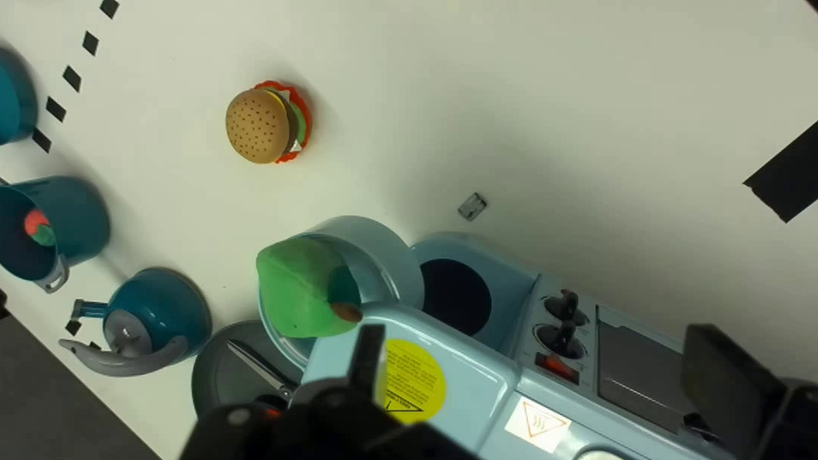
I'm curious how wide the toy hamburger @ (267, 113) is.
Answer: 80 mm
